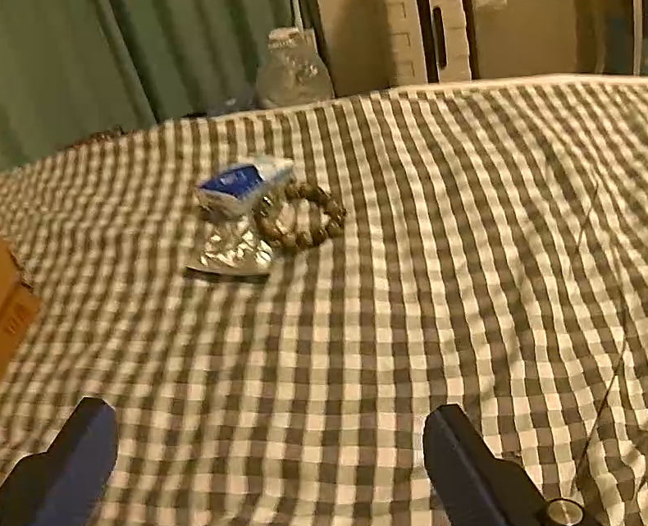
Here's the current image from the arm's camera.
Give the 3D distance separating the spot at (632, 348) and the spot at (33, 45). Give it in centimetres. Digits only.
187.2

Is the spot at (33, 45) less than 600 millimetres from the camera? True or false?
False.

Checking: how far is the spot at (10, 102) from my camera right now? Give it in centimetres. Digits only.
122.3

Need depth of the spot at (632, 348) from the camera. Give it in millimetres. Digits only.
251

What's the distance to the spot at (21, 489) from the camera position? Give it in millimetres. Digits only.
70

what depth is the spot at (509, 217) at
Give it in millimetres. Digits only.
349

